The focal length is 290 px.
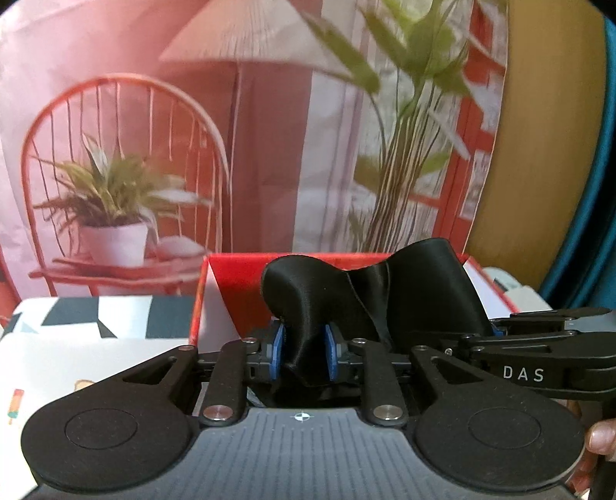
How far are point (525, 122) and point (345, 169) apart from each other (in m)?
0.39

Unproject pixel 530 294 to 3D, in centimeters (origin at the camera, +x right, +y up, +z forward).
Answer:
(45.2, -7.8, 44.3)

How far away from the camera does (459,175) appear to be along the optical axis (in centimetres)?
47.1

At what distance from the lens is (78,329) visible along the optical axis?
0.29 meters

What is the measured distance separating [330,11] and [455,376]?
1.485ft

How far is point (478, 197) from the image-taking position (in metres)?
0.48

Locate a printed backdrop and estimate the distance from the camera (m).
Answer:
(154,115), 0.336 m

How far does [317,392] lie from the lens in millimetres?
130

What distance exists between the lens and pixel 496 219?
0.49 m

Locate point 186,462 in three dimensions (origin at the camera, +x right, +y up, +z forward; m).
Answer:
(-0.022, -0.039, 0.041)

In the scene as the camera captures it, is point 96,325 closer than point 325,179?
Yes

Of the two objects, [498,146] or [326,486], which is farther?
[498,146]

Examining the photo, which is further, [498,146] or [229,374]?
[498,146]

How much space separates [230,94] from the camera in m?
0.35

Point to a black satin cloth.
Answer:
(370, 292)

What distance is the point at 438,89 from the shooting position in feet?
1.28

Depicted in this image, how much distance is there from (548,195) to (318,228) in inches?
19.94

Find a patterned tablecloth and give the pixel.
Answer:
(96,346)

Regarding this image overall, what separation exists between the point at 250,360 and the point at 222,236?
39.9 centimetres

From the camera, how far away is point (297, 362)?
12.6 cm
